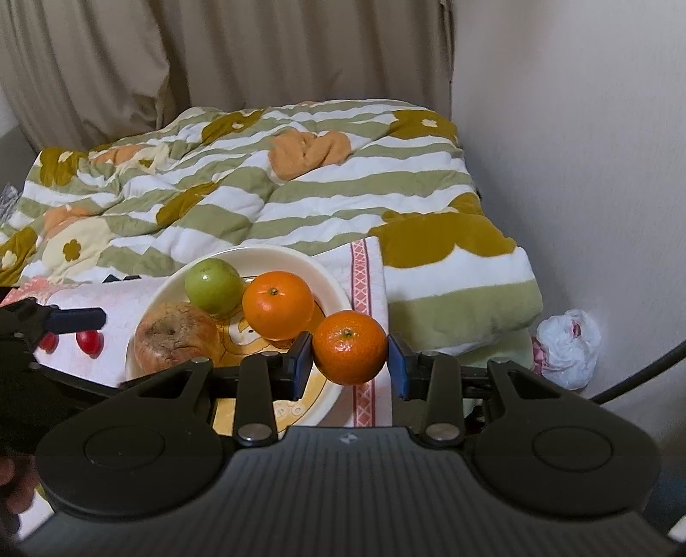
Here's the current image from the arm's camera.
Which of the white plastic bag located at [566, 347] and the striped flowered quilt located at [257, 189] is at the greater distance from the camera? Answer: the striped flowered quilt
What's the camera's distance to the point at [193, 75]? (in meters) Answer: about 1.062 meters
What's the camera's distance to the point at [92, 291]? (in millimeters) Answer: about 330 millimeters
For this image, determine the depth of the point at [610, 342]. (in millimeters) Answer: about 423 millimeters
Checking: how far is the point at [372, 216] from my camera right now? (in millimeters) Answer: about 577 millimeters
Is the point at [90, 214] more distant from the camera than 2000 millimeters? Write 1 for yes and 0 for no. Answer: 0
